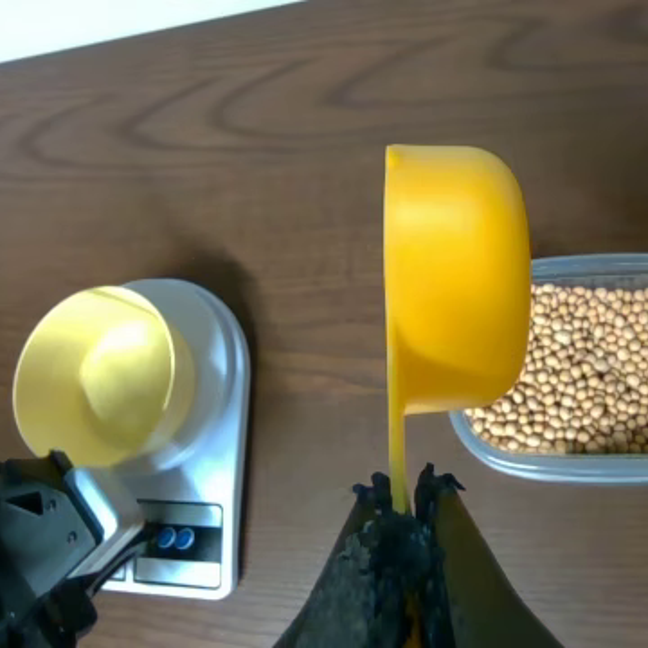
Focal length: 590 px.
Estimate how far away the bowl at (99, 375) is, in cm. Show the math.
Physical span ≈ 11.9 cm
Edges: (13, 377), (193, 377)
Span in the image = 193 − 13 = 180 px
Depth = focal length × physical span ÷ span in the image = 590 × 11.9 ÷ 180 = 39.0 cm
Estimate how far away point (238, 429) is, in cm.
40.0
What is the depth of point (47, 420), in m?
0.383
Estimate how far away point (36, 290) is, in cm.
49.9
